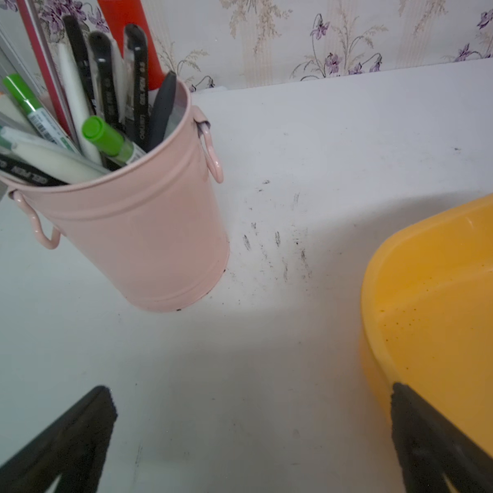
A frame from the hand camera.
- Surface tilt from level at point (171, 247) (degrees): 90
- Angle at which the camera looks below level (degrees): 54
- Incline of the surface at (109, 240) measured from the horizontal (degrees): 87
